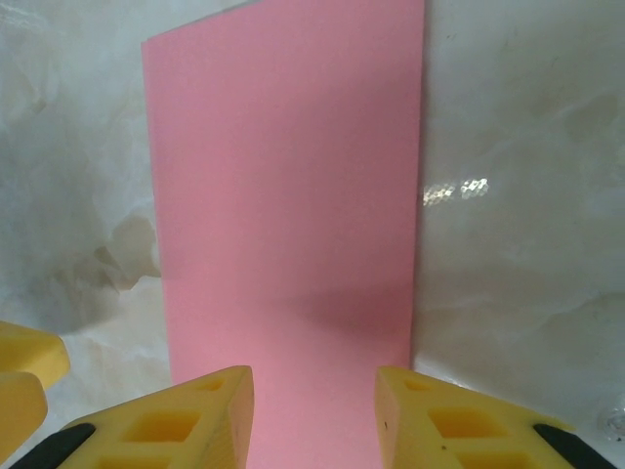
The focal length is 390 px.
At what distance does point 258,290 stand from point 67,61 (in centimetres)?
11.9

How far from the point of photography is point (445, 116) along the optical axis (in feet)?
0.297

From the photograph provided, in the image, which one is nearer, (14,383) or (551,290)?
(551,290)

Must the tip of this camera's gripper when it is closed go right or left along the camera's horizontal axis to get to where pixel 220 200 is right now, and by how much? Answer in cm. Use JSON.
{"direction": "left", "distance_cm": 3.1}

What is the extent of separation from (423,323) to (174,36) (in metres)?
0.117

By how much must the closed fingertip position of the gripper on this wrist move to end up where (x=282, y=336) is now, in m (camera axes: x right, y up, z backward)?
(-0.010, 0.004, -0.030)

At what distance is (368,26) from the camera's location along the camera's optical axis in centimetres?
9.5

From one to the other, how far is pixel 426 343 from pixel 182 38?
0.389ft

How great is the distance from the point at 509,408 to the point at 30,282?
8.45 inches

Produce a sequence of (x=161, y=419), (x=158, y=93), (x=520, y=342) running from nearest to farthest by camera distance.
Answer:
1. (x=161, y=419)
2. (x=520, y=342)
3. (x=158, y=93)

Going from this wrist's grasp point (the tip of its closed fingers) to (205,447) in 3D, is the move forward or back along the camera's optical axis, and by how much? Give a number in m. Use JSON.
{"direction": "back", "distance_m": 0.036}

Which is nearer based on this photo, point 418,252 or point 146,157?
point 418,252

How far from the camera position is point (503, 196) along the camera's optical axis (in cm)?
8.8

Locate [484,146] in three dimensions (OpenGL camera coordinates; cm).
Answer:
(4.0, 2.1, -8.8)

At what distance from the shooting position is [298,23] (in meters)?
0.103

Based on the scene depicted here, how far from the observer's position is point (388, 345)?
0.352ft

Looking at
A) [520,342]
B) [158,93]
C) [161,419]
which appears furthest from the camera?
[158,93]

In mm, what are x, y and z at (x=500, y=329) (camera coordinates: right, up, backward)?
(46, -22, -93)

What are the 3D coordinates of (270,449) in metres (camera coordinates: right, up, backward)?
(-0.015, -0.074, -0.135)

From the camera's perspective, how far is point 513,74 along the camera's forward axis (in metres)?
0.083

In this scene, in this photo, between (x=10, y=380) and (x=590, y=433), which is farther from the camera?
(x=10, y=380)

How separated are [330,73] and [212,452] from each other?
9.1cm

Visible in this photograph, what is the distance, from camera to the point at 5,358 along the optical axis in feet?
0.408

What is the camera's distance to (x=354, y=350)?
11.3cm

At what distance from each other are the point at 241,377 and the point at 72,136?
13.1 cm

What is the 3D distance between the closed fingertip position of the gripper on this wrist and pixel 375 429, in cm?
3.5

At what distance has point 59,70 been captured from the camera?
0.498ft
